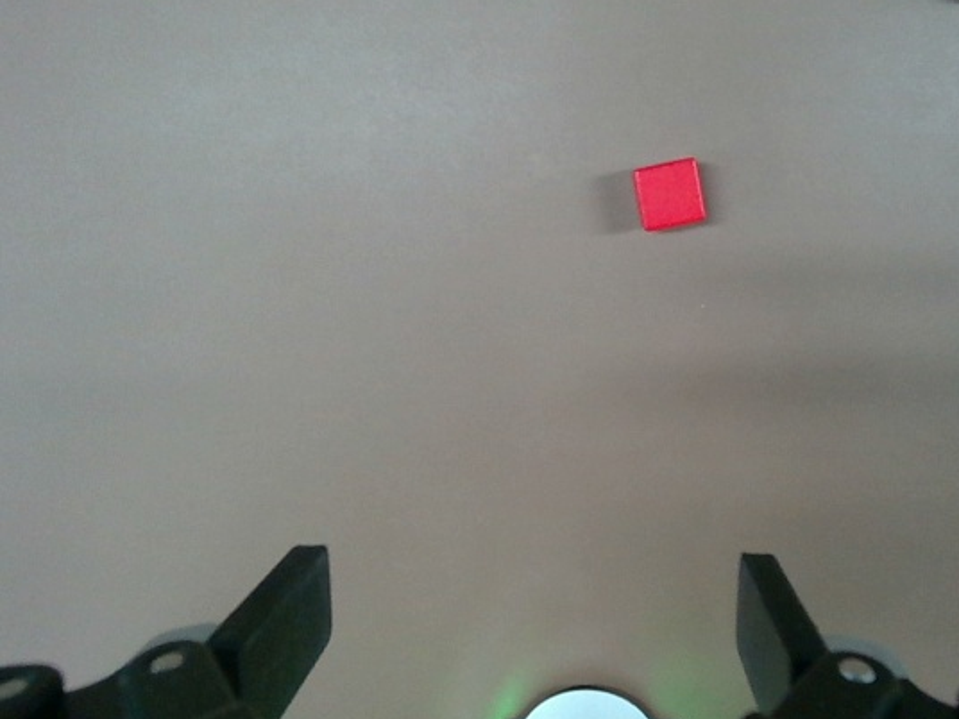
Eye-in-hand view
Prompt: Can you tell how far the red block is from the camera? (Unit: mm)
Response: 550

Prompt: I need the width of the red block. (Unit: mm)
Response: 51

